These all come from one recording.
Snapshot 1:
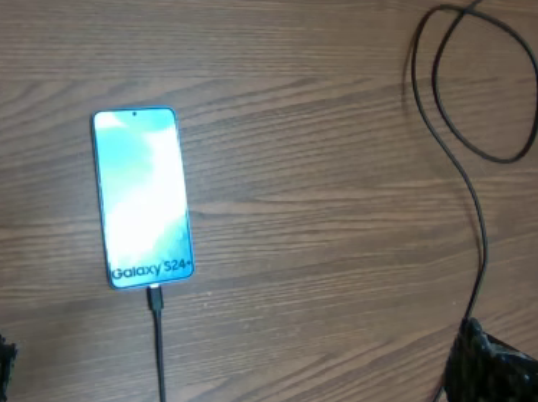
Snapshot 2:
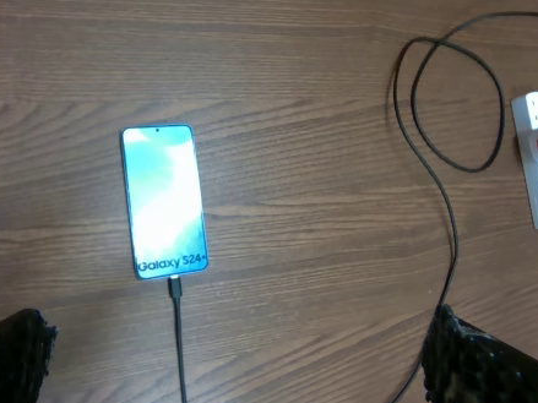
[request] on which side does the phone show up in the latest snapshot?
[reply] left
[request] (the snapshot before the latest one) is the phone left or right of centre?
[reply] left
